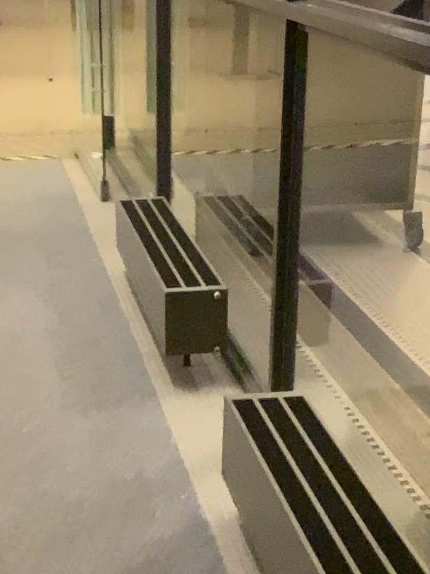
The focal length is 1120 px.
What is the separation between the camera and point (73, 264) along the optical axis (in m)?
4.58

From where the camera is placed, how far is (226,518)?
264 centimetres

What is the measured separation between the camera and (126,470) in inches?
114

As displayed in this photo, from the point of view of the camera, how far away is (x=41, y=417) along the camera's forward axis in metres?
3.18

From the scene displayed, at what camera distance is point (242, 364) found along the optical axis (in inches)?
117

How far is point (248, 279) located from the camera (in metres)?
3.59
